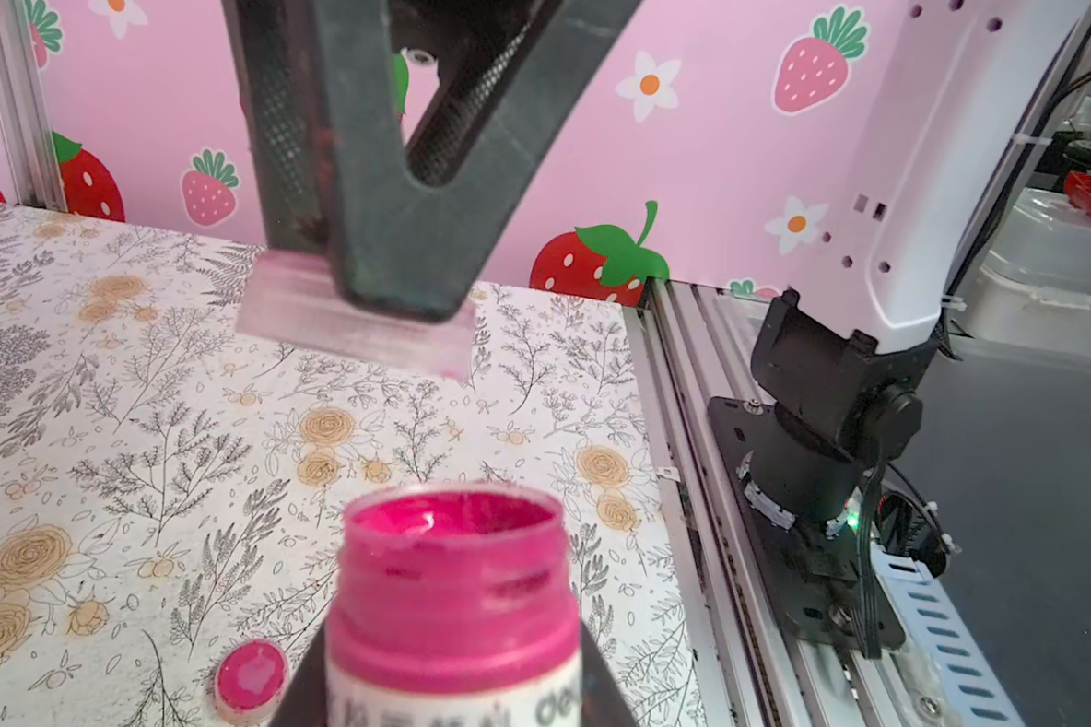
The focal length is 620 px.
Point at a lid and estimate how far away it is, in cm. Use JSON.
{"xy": [354, 324], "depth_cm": 8.7}
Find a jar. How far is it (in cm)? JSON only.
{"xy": [458, 603], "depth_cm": 6.2}
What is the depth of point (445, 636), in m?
0.062
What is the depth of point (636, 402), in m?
0.496
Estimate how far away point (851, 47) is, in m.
0.558
